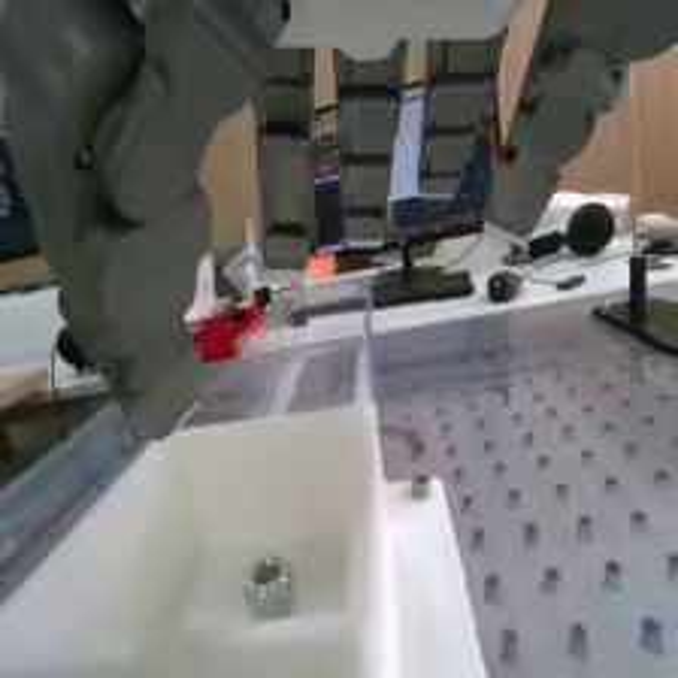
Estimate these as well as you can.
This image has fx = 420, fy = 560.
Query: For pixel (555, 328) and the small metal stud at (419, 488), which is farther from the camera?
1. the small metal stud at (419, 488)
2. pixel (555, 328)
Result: 2
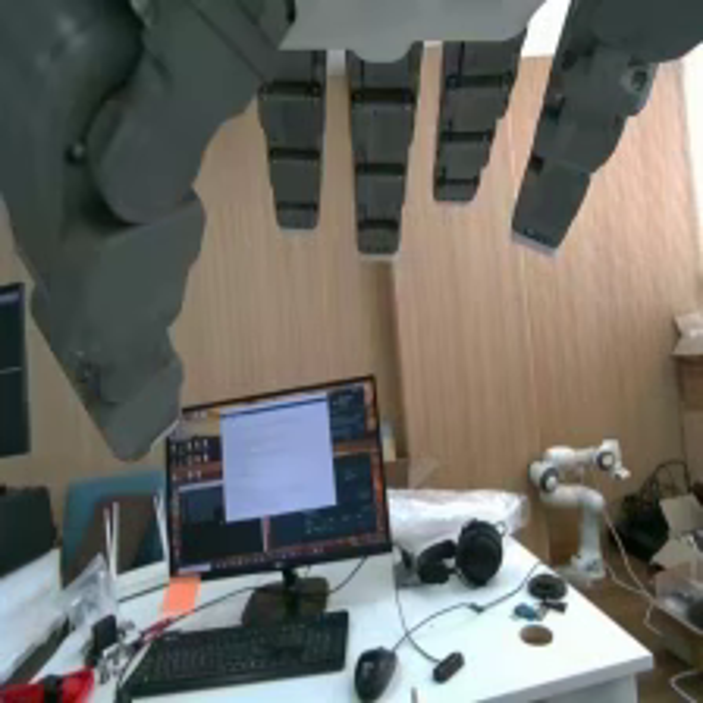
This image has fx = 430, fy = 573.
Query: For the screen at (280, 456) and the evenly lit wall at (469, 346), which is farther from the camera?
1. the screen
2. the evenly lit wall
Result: 2
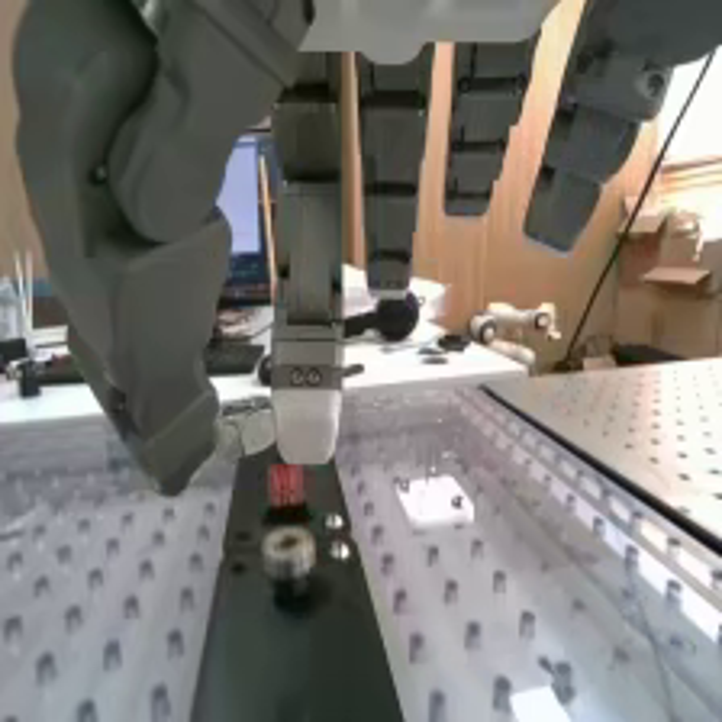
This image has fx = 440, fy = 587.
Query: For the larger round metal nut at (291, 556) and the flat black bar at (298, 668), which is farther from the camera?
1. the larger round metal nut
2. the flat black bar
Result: 1
